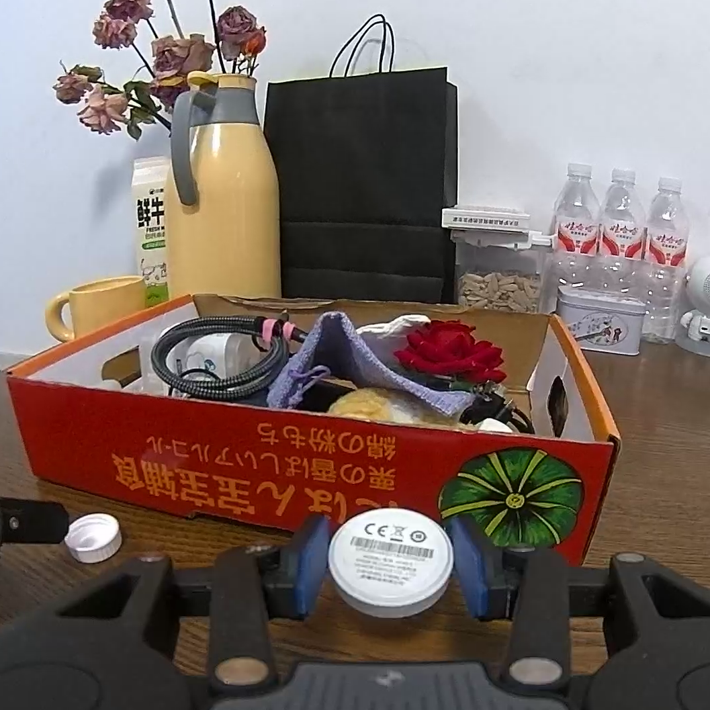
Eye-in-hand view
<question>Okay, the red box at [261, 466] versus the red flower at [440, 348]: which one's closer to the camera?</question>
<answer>red box</answer>
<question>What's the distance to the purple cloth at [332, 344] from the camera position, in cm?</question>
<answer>24.6</answer>
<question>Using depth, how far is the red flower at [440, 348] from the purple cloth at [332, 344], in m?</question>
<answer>0.056</answer>
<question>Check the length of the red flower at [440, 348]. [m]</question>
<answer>0.052</answer>
